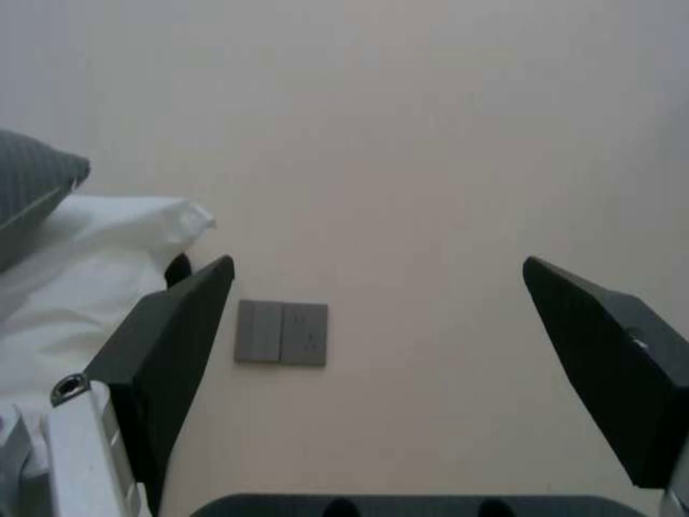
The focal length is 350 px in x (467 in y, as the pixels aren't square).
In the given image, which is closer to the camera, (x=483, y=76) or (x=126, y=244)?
(x=126, y=244)

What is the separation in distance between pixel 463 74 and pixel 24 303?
81.8cm

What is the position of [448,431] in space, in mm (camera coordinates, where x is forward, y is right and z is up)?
(610, 181, -227)

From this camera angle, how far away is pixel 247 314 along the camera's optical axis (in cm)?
65.5

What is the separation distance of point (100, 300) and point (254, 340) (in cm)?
24.7

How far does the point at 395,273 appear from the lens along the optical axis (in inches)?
26.80

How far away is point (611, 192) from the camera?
28.31 inches

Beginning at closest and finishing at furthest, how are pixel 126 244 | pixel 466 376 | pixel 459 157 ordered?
pixel 126 244, pixel 466 376, pixel 459 157

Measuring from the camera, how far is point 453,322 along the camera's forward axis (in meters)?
0.66

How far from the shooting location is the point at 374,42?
0.79m

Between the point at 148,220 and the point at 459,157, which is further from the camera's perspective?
the point at 459,157

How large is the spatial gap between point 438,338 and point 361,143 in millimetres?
334

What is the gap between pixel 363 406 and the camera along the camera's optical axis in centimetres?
62.1

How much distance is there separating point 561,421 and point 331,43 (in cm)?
72.7

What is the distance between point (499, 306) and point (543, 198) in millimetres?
204

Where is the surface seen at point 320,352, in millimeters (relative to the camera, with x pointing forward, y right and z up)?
(642, -44, -130)

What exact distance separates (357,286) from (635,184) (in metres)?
0.60

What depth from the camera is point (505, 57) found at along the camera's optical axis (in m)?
0.78

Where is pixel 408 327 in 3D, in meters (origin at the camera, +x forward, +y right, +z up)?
(0.656, 0.119, -0.097)

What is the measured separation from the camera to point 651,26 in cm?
80.2

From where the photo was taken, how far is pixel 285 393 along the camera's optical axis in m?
0.62

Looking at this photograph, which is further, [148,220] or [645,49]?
[645,49]

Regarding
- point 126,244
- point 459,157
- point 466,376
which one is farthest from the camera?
point 459,157
